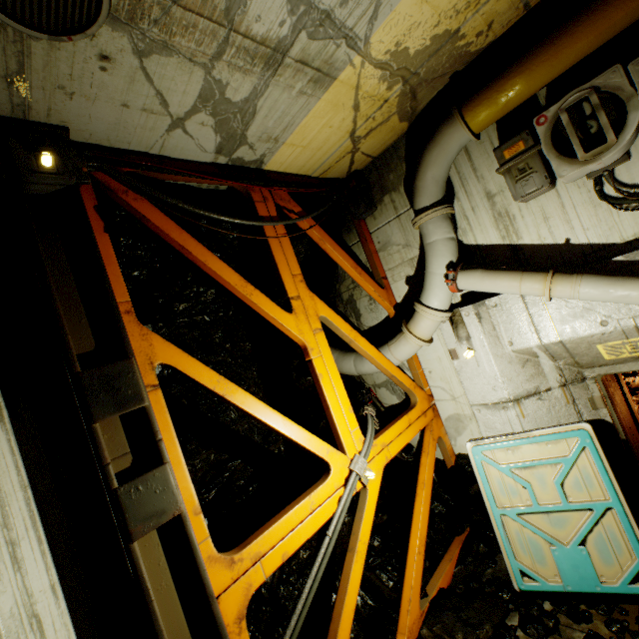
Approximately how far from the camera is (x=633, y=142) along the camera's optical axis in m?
3.67

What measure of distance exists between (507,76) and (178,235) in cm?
436

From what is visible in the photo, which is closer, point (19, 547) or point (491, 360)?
point (19, 547)

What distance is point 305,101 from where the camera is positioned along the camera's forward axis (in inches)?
154

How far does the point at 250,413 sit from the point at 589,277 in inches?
170

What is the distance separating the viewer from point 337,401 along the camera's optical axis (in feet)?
15.1

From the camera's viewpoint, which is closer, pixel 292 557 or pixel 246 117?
pixel 246 117

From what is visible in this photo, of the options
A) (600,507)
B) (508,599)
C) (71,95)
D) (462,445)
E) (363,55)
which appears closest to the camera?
(71,95)

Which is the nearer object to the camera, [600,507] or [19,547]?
[19,547]

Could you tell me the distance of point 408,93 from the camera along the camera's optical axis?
14.7ft

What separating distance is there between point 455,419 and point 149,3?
6751 millimetres

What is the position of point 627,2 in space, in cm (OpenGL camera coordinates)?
(299, 308, -310)

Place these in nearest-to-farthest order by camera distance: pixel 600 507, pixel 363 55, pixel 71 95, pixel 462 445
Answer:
pixel 71 95, pixel 363 55, pixel 600 507, pixel 462 445

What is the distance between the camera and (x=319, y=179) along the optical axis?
19.6 feet

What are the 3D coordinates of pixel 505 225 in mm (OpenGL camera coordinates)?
(2773, 1405, -4758)

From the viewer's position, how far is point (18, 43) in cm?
234

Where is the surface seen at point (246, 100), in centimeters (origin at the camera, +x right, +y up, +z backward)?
(-82, 246, -359)

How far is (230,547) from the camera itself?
484cm

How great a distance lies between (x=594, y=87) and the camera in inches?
133

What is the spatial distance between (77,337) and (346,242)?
515 cm

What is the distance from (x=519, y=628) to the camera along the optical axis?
4.10 metres

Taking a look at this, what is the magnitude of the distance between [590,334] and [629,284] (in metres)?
0.83

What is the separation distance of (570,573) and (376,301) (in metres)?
4.67
